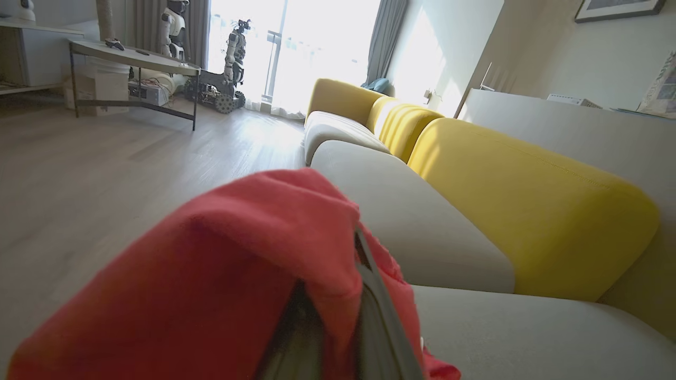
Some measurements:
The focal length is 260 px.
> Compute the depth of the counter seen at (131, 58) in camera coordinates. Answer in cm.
Somewhere near 166.7 centimetres.
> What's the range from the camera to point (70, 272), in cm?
Roughly 73.7 centimetres.
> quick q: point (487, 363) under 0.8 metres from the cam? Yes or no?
Yes.
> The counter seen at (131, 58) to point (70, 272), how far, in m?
I'd say 1.542 metres.
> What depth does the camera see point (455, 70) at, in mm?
2078 millimetres, roughly.
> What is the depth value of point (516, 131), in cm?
It's 135.4 centimetres away.
